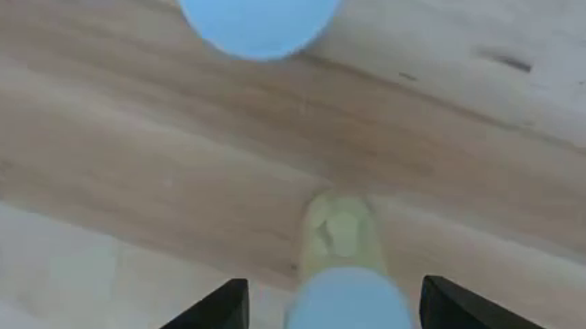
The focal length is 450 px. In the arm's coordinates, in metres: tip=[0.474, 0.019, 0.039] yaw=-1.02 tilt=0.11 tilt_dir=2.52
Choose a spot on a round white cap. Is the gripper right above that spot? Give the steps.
Round white cap: pixel (346, 313)
Spot straight below the gripper: (339, 298)
Offset right in the picture ≈ 0.001 m
Offset up in the picture ≈ 0.011 m, ignoring height (the point only appears below the landing spot because of the viewpoint)
Picture right, in the arm's axes = (cos(yaw), sin(yaw)) = (cos(-1.02), sin(-1.02)) = (0.523, -0.852)
Picture up, in the arm's axes = (-sin(yaw), cos(yaw)) = (0.852, 0.523)
Move = offset right × picture right + offset up × picture up = 0.001 × (0.523, -0.852) + 0.011 × (0.852, 0.523) = (0.010, 0.005) m
Target = tip + move = (0.474, 0.019) + (0.010, 0.005) = (0.484, 0.024) m
Length of the move = √(0.010² + 0.005²) = 0.011 m
Lined up (within 0.02 m)? 0.011 < 0.02, so yes
